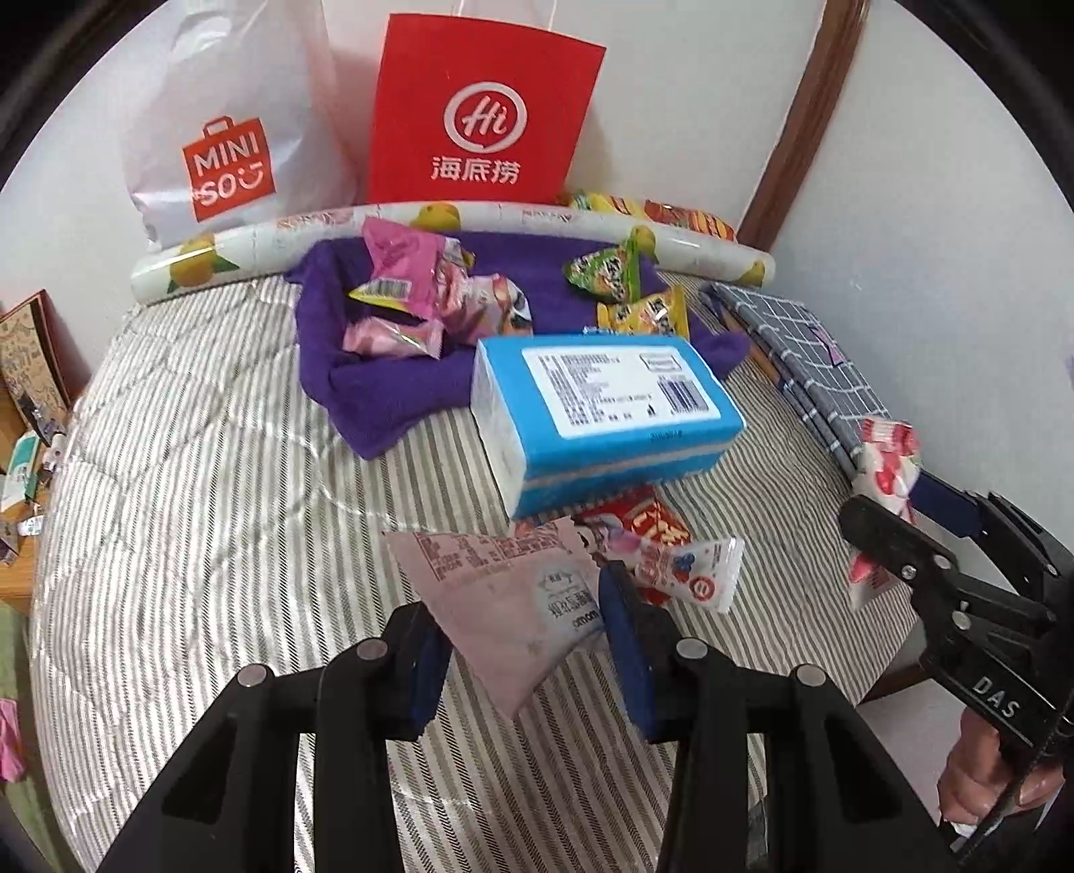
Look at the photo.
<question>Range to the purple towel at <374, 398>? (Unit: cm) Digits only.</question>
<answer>22.2</answer>
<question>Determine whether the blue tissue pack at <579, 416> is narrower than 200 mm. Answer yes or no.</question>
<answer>Yes</answer>
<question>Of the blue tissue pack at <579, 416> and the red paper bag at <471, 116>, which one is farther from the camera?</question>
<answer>red paper bag</answer>
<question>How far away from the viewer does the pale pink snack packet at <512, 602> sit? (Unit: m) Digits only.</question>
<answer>0.100</answer>
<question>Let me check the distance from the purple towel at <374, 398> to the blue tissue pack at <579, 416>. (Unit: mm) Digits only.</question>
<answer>116</answer>
